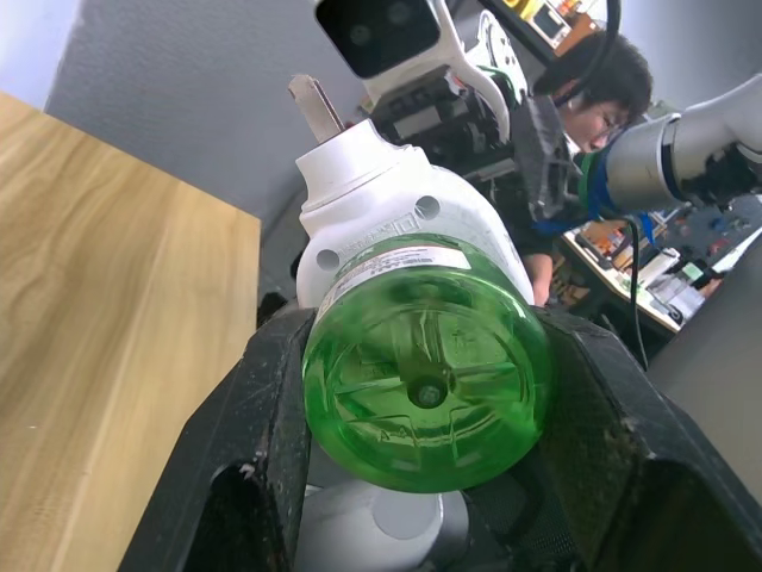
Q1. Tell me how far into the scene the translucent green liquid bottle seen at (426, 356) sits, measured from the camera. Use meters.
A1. Somewhere near 0.082 meters.

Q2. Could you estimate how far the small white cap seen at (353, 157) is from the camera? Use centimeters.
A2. 12.0 centimeters.

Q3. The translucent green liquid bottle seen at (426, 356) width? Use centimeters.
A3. Best guess: 4.2 centimeters.

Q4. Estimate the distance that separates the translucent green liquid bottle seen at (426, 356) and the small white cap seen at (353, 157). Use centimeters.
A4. I get 6.0 centimeters.

